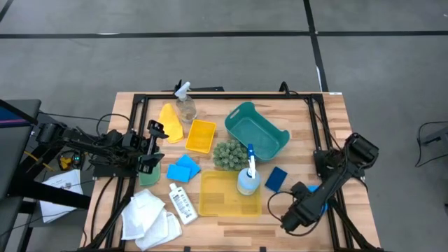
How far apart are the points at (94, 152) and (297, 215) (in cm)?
76.8
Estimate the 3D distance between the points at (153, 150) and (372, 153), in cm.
68.1
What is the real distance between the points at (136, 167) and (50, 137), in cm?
33.7
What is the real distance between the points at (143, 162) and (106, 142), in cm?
15.1
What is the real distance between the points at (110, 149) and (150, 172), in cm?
19.3
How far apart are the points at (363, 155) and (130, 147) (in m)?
0.70
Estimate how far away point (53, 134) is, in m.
0.77
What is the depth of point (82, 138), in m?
0.77
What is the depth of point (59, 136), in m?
0.78
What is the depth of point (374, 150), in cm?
63.7
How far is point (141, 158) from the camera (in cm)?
72.8
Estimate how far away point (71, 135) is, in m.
0.75
